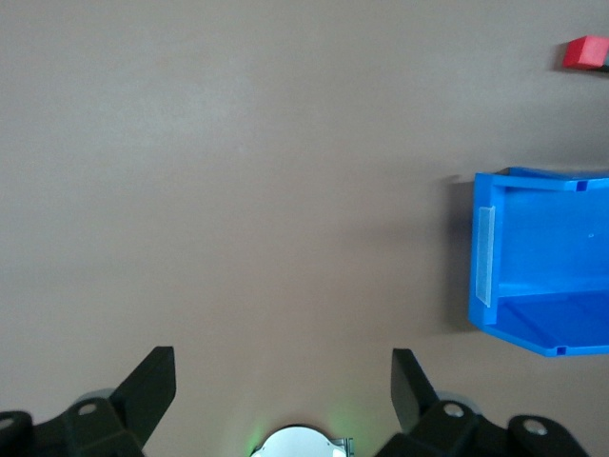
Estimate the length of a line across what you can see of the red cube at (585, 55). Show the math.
Real size ≈ 4.4 cm
Edge pixels: (585, 36), (585, 69)
Size in the image = 69 - 36 = 33 px
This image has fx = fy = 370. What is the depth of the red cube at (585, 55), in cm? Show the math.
Depth = focal length · real size / size in the image = 370 · 4.4 / 33 = 49.3 cm
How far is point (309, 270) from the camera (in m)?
0.624
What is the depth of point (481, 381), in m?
0.669
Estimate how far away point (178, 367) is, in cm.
67.4
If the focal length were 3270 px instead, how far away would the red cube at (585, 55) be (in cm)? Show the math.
Depth = focal length · real size / size in the image = 3270 · 4.4 / 33 = 436.0 cm
